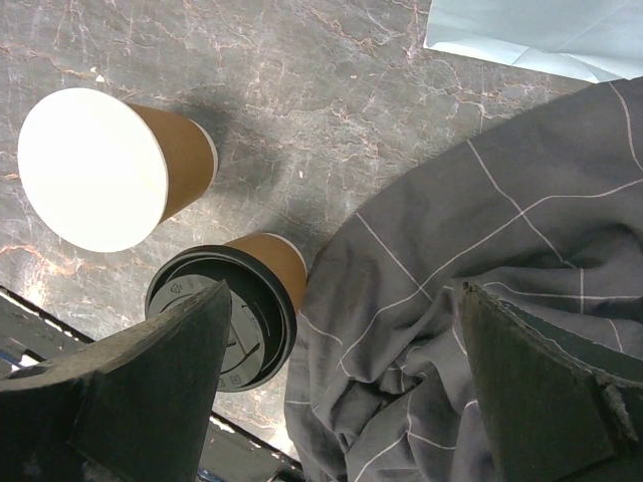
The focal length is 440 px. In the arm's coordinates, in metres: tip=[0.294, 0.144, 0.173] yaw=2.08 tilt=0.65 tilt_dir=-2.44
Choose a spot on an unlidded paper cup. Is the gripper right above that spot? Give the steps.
Unlidded paper cup: at (118, 160)
Spot straight below the gripper: (378, 211)
Gap right in the image ≈ -0.131 m
Gap up in the image ≈ 0.039 m
Image right, in the arm's axes = (cos(yaw), sin(yaw)) = (cos(2.08), sin(2.08)) = (-0.487, 0.873)
Image up, in the arm's axes = (-sin(yaw), cos(yaw)) = (-0.873, -0.487)
Move = gap right * image right + gap up * image up = -0.131 * (-0.487, 0.873) + 0.039 * (-0.873, -0.487) = (0.030, -0.133) m
Goal = tip + move = (0.294, 0.144) + (0.030, -0.133) = (0.324, 0.011) m
Distance to move = sqrt(0.030^2 + (-0.133)^2) = 0.136 m
Lined up (within 0.02 m)? 0.136 >= 0.02, so no
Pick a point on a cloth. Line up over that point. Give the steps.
Cloth: at (571, 211)
Spot straight below the gripper: (378, 211)
Gap right in the image ≈ 0.123 m
Gap up in the image ≈ 0.003 m
Image right, in the arm's axes = (cos(yaw), sin(yaw)) = (cos(2.08), sin(2.08)) = (-0.487, 0.873)
Image up, in the arm's axes = (-sin(yaw), cos(yaw)) = (-0.873, -0.487)
Move = gap right * image right + gap up * image up = 0.123 * (-0.487, 0.873) + 0.003 * (-0.873, -0.487) = (-0.063, 0.106) m
Goal = tip + move = (0.294, 0.144) + (-0.063, 0.106) = (0.231, 0.250) m
Distance to move = sqrt((-0.063)^2 + 0.106^2) = 0.123 m
Lined up to begin with (within 0.02 m)? 0.123 >= 0.02, so no
